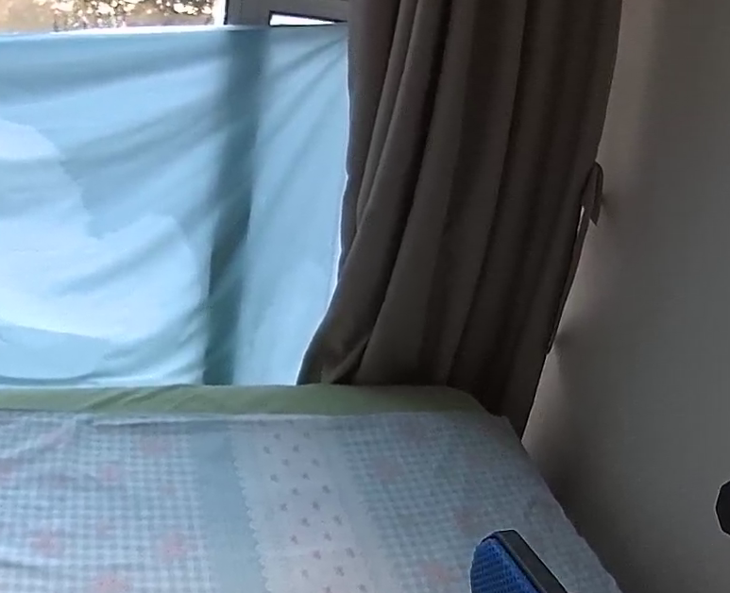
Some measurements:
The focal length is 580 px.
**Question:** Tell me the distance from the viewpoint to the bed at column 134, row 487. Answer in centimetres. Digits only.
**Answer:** 75.5

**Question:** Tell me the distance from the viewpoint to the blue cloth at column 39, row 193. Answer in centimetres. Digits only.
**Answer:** 94.6

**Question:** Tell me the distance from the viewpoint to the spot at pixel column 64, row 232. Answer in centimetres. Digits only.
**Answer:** 100.0

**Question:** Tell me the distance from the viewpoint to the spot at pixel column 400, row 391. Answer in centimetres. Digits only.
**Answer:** 112.2

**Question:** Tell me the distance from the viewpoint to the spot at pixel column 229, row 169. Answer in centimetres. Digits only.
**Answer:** 106.5

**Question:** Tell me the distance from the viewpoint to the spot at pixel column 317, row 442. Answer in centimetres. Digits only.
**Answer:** 93.2

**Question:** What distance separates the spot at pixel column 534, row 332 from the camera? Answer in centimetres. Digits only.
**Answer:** 114.3

